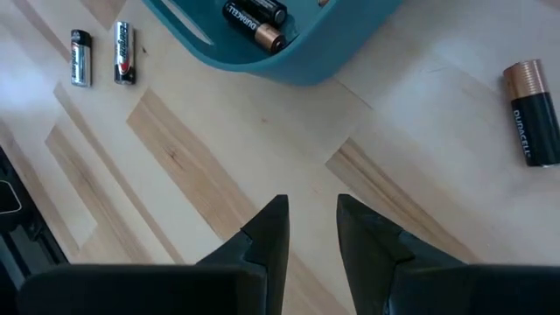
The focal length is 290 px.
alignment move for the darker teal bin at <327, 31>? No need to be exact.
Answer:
1 centimetre to the right; 6 centimetres up
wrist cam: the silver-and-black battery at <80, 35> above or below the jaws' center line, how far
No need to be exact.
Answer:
7 centimetres up
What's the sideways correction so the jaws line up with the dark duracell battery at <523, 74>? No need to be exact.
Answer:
10 centimetres to the right
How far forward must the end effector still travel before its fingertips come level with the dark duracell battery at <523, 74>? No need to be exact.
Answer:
about 4 centimetres
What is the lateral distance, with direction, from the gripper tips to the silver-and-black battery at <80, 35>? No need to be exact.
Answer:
19 centimetres to the left
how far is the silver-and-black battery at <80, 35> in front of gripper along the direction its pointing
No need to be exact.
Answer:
about 18 centimetres
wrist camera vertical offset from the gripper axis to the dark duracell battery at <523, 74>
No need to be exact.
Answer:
5 centimetres up
